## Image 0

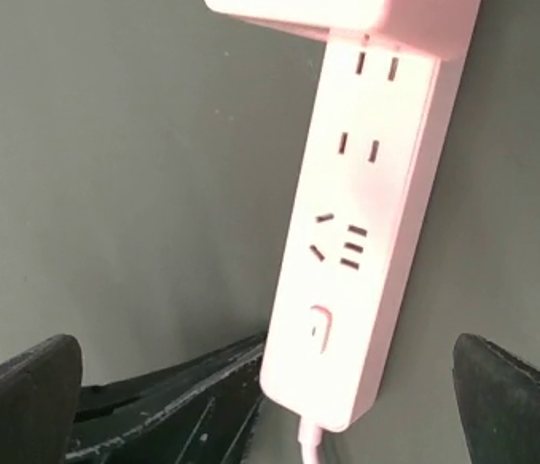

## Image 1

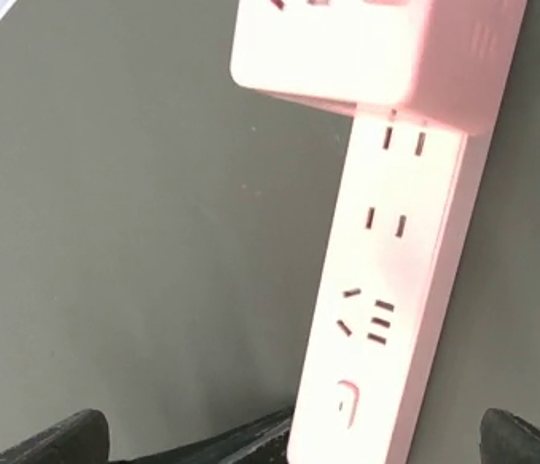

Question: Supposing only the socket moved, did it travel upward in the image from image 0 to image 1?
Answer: no

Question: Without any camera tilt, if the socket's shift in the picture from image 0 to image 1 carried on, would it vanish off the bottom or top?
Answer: bottom

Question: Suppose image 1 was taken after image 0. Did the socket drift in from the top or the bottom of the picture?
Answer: the top

